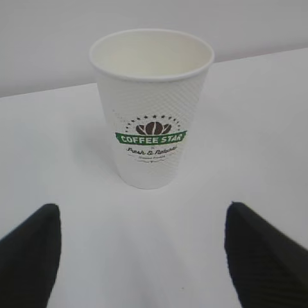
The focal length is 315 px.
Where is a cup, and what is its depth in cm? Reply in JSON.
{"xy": [152, 106], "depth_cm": 22.3}
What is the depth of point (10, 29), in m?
0.370
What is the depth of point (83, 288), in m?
0.220
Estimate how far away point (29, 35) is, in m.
0.382
